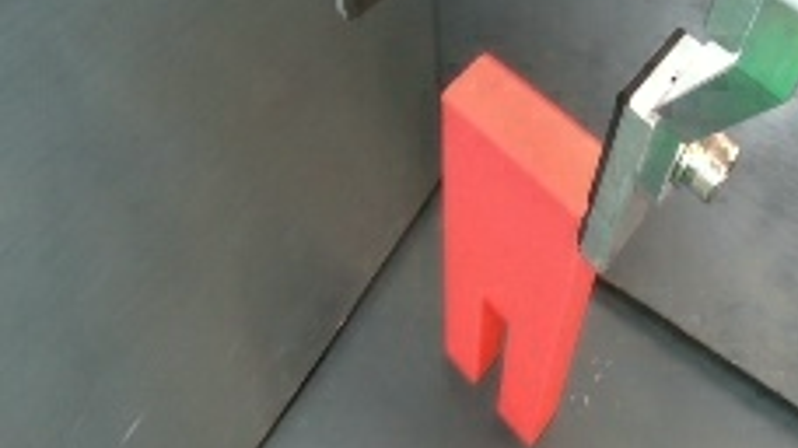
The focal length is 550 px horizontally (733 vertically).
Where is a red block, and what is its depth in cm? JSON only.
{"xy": [519, 169], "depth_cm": 18.3}
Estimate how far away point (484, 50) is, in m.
0.357
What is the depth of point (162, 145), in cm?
26.1
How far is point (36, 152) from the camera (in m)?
0.231
